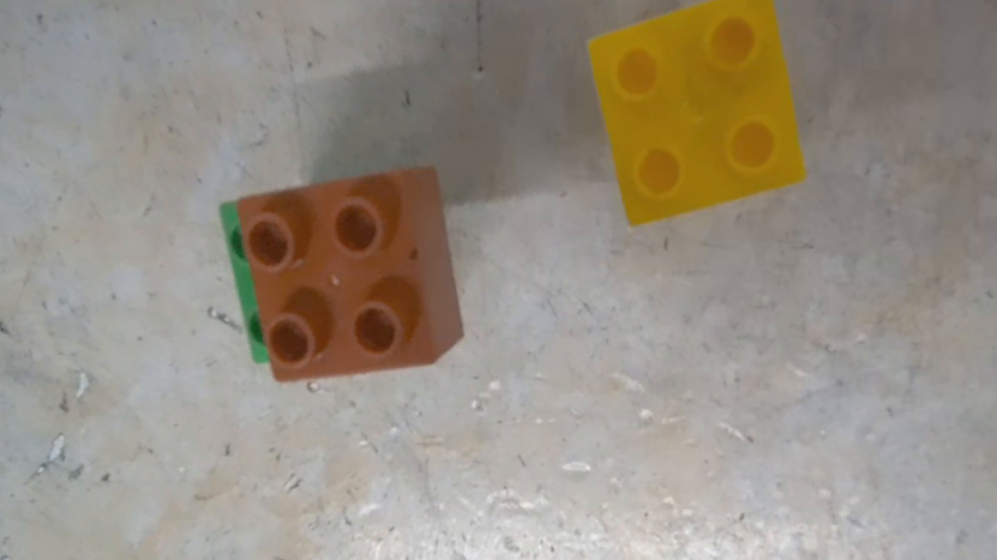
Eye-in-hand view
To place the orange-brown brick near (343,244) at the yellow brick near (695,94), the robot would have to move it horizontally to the right in the image.
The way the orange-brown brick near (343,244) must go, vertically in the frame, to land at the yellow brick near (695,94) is up.
